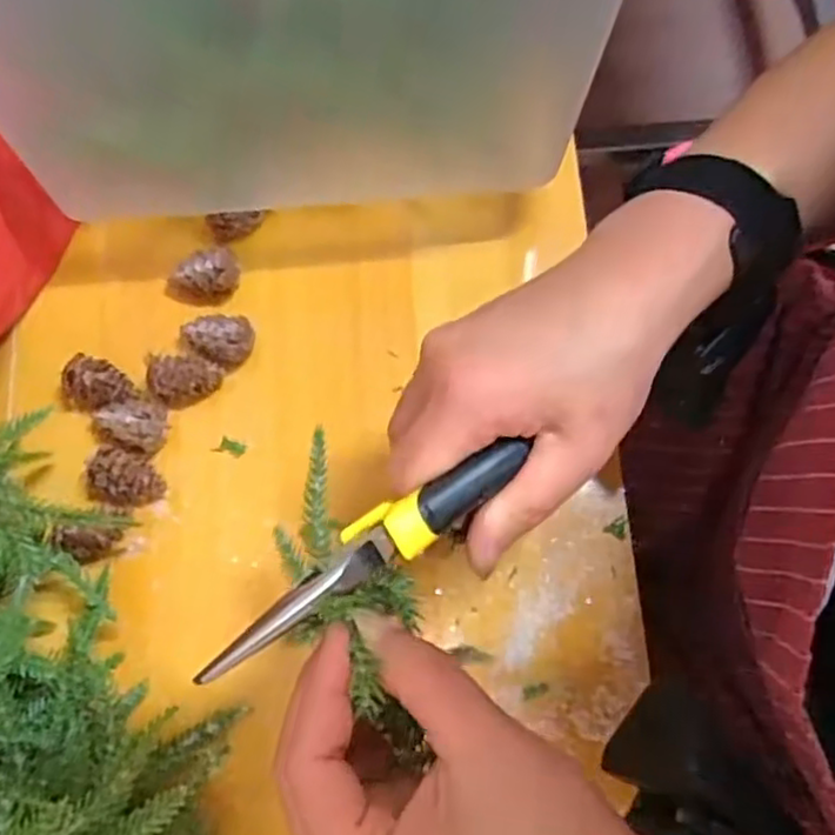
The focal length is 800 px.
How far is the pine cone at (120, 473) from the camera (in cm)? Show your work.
Opposite edges: (85, 482), (165, 482)
Real size ≈ 3.7 cm
Size in the image = 165 - 85 = 80 px
Distance from the camera = focal length * real size / size in the image = 800 * 3.7 / 80 = 37.0 cm
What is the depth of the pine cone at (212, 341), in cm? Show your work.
Opposite edges: (180, 341), (254, 341)
Real size ≈ 3.6 cm
Size in the image = 254 - 180 = 74 px
Distance from the camera = focal length * real size / size in the image = 800 * 3.6 / 74 = 38.9 cm
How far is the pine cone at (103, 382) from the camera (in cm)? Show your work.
Opposite edges: (60, 389), (137, 389)
Real size ≈ 3.7 cm
Size in the image = 137 - 60 = 77 px
Distance from the camera = focal length * real size / size in the image = 800 * 3.7 / 77 = 38.4 cm
